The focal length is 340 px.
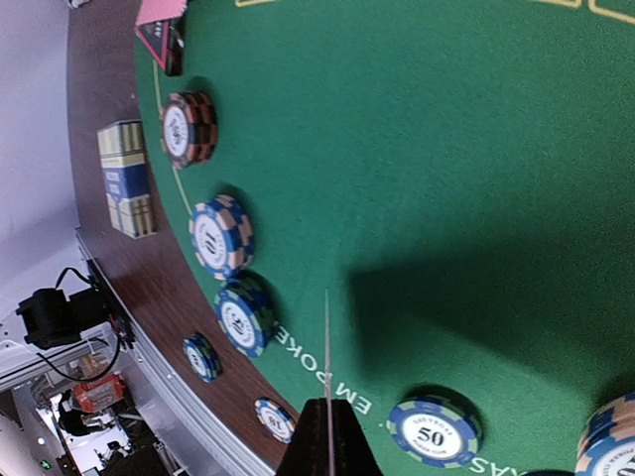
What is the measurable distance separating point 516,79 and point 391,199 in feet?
0.175

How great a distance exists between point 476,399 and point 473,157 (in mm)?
84

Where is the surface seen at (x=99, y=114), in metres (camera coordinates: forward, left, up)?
(0.293, 0.241, 0.131)

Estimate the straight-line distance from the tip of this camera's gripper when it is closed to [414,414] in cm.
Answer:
4.4

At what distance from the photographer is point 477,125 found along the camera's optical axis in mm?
81

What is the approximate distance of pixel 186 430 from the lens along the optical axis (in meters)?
0.407

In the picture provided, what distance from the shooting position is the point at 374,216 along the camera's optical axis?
112mm

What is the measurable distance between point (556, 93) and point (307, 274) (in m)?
0.112

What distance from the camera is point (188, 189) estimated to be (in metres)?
0.188

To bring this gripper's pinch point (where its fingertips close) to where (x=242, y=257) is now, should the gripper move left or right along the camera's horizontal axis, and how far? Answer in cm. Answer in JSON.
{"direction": "left", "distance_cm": 3.9}

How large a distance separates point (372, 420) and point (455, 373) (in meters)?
0.057

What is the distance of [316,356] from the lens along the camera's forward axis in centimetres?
15.3

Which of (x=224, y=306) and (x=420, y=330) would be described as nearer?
(x=420, y=330)

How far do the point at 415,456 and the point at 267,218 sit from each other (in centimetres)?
12.5

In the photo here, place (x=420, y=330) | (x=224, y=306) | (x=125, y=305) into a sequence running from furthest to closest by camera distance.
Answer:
1. (x=125, y=305)
2. (x=224, y=306)
3. (x=420, y=330)

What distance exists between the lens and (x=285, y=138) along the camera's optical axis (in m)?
0.127

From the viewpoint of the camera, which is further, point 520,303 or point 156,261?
point 156,261

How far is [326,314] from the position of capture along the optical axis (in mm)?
140

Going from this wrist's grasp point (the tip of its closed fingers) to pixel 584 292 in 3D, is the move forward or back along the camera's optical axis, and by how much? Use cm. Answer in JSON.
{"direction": "back", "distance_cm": 2.0}

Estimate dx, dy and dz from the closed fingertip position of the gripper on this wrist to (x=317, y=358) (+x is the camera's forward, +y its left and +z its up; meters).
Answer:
(0.061, 0.004, -0.004)

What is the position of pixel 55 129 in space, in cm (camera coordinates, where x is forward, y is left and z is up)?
(46.3, 49.3, 19.6)

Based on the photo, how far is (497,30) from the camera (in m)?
0.069

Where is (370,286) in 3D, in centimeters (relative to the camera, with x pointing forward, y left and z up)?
(12.1, -1.7, -1.8)

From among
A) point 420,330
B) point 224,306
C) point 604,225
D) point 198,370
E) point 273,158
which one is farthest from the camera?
point 198,370

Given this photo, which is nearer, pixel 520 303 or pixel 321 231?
pixel 520 303

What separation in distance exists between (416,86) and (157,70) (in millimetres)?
174

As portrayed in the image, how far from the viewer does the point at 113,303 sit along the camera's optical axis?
43.5cm
